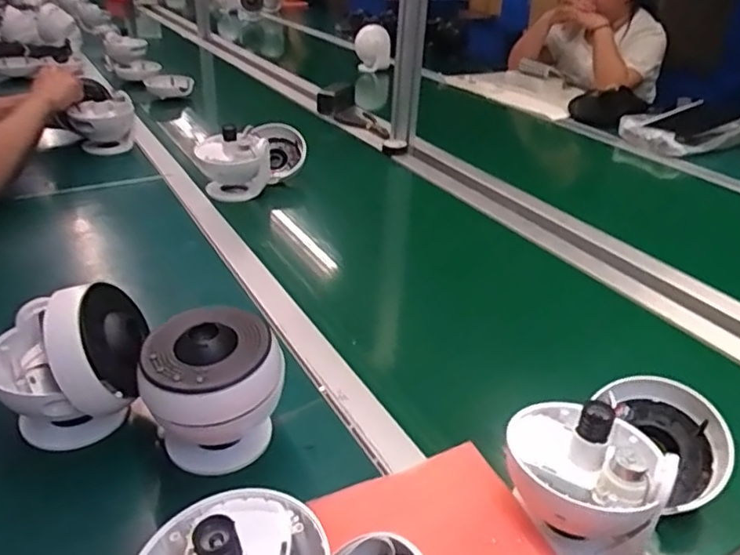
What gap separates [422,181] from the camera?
1253 mm

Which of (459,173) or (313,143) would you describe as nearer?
(459,173)

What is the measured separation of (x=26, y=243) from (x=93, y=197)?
7.97 inches

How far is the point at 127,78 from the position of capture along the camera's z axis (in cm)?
167.8

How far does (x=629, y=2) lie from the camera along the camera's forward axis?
1.78 m

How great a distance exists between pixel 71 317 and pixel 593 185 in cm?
187.9

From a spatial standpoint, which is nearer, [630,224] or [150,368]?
[150,368]

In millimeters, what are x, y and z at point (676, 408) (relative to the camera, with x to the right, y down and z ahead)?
(281, 120, 555)

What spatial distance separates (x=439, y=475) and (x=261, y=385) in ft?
0.54

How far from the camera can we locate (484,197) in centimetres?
112.9

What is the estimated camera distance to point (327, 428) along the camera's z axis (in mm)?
576

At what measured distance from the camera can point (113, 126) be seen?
3.841 ft

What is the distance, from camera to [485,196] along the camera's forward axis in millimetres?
1132

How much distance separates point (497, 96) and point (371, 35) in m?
0.46

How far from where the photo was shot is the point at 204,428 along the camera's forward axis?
479 mm

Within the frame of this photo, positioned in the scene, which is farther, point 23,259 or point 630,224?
point 630,224

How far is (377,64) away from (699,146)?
100.3cm

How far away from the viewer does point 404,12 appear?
3.788ft

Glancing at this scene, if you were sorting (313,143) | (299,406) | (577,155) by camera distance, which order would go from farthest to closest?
(577,155), (313,143), (299,406)

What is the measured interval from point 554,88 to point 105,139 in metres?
1.22

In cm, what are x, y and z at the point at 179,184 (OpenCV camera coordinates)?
(-33.3, -16.3, 107.1)

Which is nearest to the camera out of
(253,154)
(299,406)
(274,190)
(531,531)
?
(531,531)

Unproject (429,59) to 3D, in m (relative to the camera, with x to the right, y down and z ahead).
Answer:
(0.227, -0.838, 2.341)
